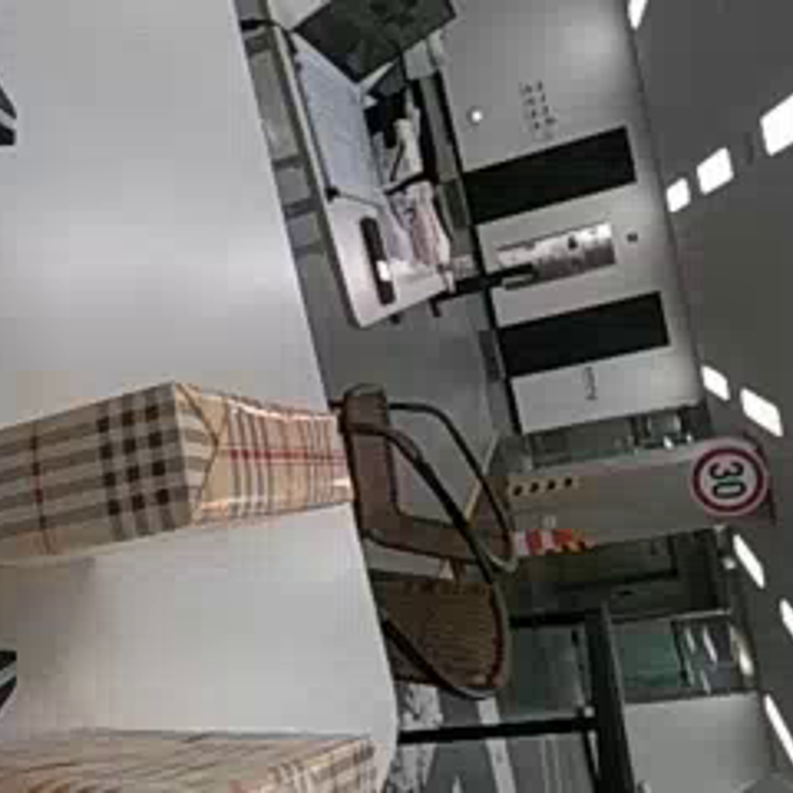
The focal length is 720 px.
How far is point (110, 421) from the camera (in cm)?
15.4
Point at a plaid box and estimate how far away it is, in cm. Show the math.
Pixel: (8, 497)
Edge pixels: (67, 412), (93, 545)
Size in pixels = sqrt((93 - 67)**2 + (545 - 412)**2) = 136 px
Real size ~ 3.0 cm
Depth = focal length * real size / size in pixels = 720 * 3.0 / 136 = 15.9 cm
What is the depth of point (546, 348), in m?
9.695
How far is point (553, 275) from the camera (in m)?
9.560
